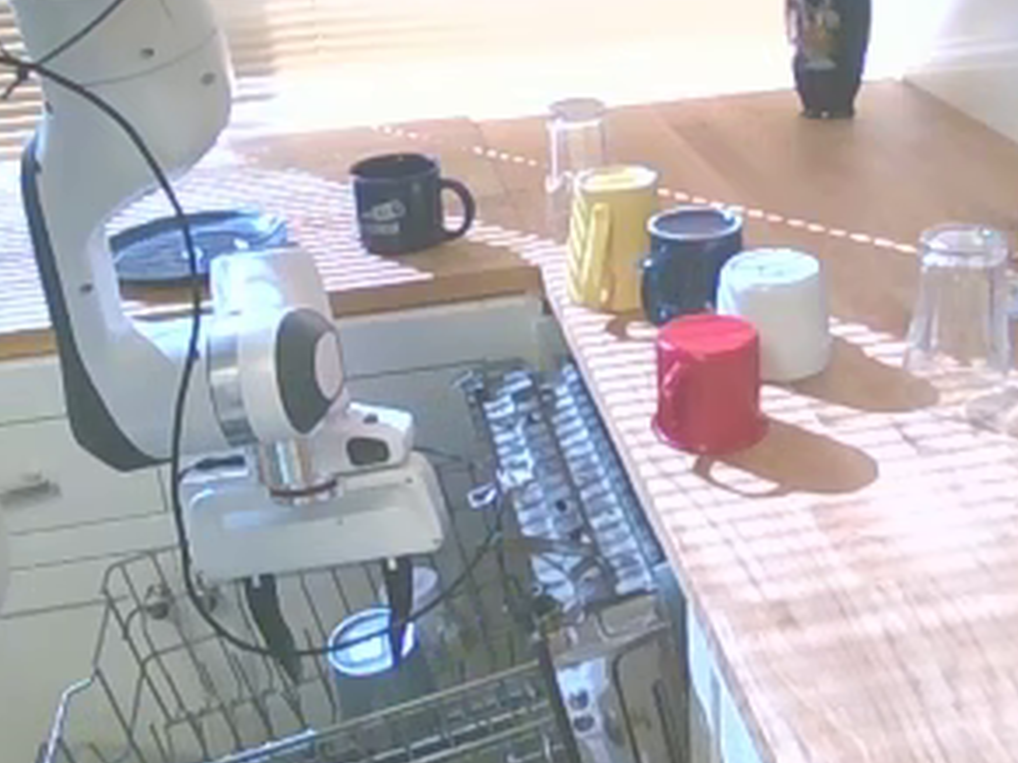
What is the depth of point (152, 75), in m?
0.76
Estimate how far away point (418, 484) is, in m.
1.04
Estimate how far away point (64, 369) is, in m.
0.90
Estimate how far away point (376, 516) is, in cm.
105.5
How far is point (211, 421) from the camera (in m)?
0.92
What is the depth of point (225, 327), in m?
0.93
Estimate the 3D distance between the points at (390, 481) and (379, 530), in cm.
4.3
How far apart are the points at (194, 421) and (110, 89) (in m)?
0.25
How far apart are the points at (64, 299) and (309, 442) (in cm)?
22.2
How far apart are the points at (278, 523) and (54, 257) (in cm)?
30.1
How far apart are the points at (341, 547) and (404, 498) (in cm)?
6.5
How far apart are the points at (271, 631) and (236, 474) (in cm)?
13.2
